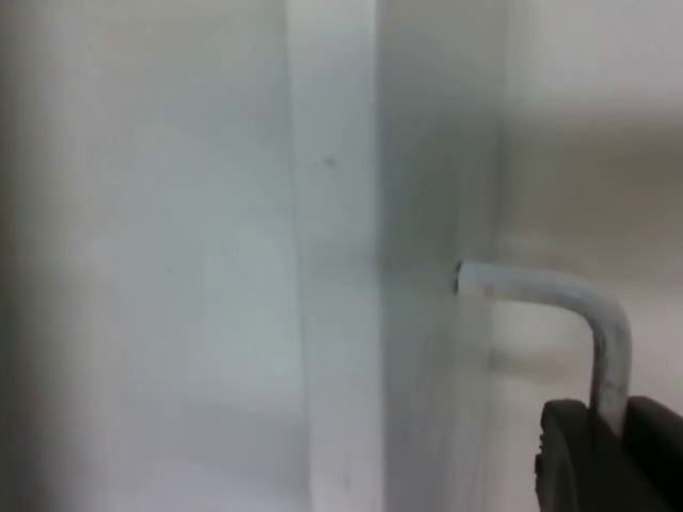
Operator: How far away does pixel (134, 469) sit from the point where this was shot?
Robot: roughly 20.6 centimetres
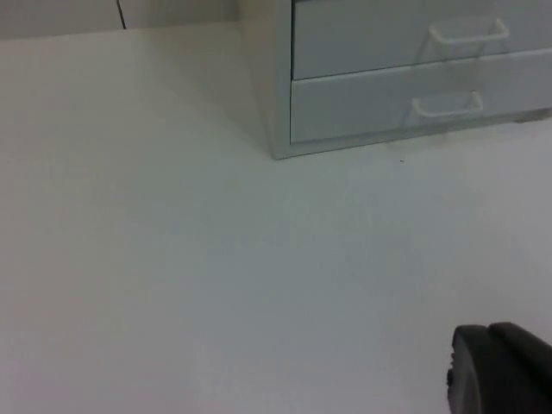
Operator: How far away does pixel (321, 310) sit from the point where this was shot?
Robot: roughly 43.9 centimetres
